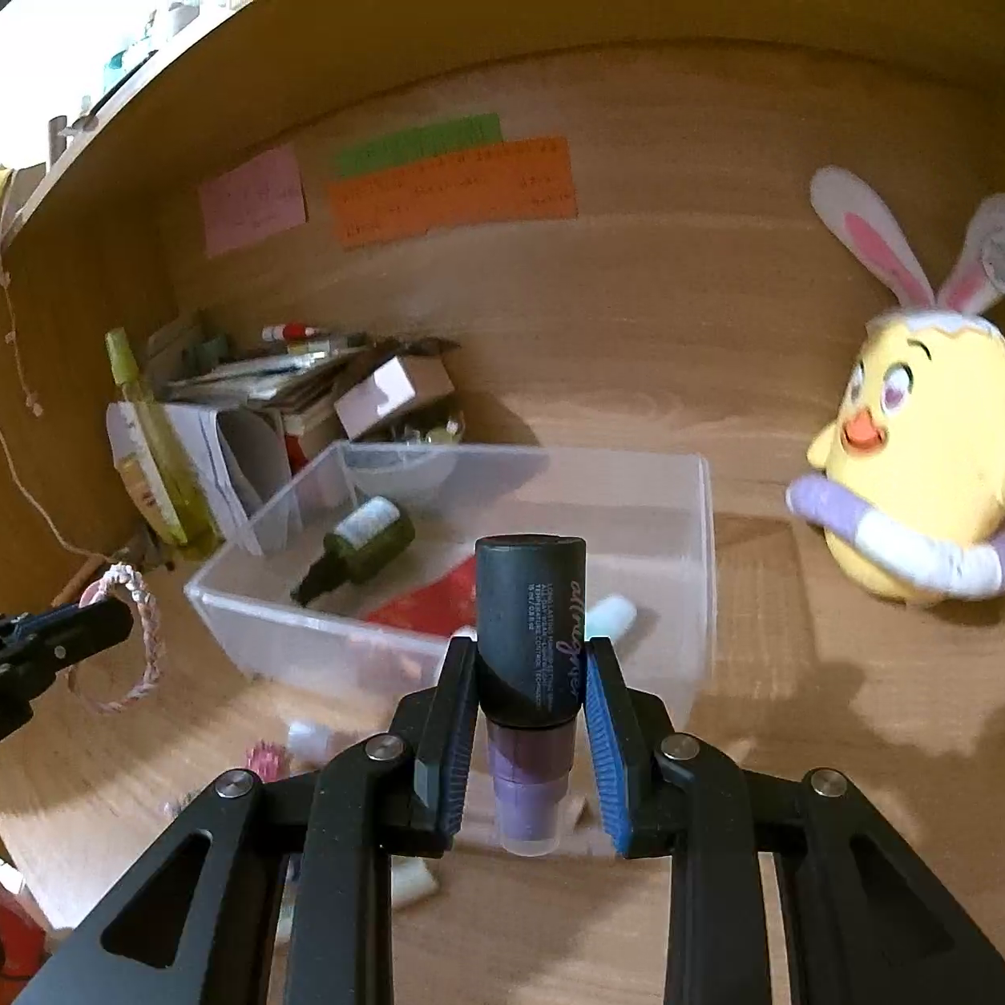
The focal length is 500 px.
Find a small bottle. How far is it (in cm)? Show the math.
Position in the image: (375, 533)
Endpoints: (329, 533), (369, 579)
Span in the image = √((369 − 329)² + (579 − 533)²) = 61 px
Physical span ≈ 4.0 cm
Depth = focal length × physical span / span in the image = 500 × 4.0 / 61 = 32.8 cm
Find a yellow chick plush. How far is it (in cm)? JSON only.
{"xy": [923, 458], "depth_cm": 18.9}
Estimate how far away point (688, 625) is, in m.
0.266
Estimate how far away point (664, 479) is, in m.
0.285
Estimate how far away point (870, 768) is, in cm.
17.5
